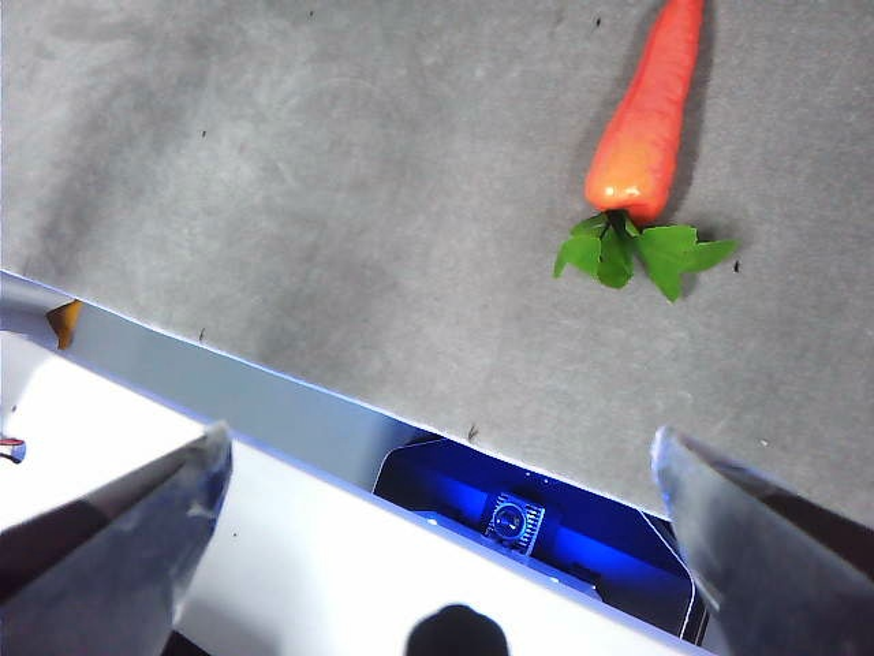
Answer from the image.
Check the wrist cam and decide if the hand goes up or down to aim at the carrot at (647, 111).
up
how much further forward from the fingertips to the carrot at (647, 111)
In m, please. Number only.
0.211
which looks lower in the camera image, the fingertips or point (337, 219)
the fingertips
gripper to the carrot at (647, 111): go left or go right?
right
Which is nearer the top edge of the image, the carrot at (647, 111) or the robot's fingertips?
the carrot at (647, 111)
